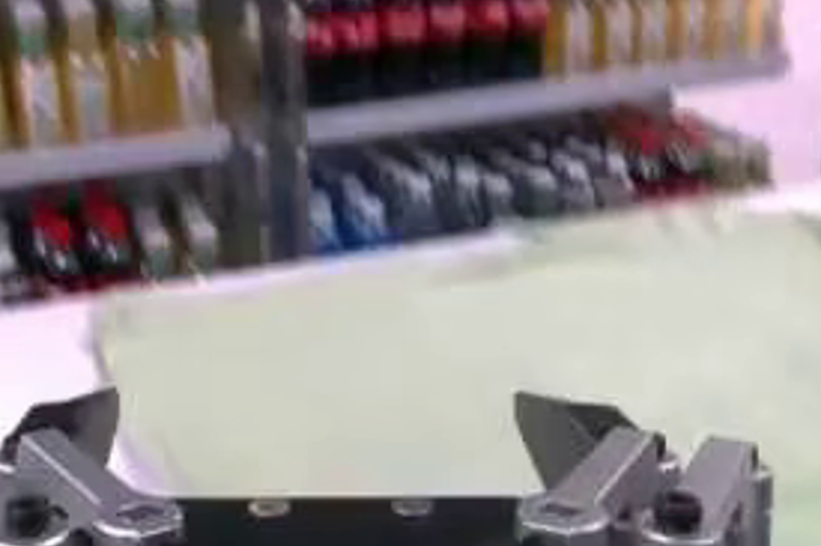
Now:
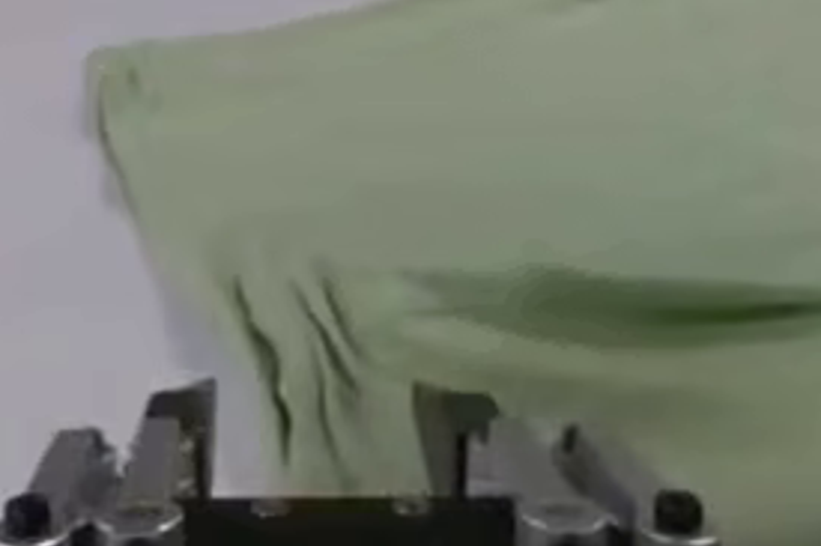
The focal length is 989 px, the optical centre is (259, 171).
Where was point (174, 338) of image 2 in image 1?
out of view
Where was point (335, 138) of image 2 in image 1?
hidden
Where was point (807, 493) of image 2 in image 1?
out of view
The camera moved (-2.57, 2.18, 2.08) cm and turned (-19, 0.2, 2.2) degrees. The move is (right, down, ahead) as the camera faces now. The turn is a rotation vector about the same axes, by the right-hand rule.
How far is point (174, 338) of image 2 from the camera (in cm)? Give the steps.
Match in image 1: out of view, so can't triangulate
Estimated depth ≈ 34.4 cm
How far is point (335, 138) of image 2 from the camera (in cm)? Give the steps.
Match in image 1: hidden, so can't triangulate
Estimated depth ≈ 43.1 cm
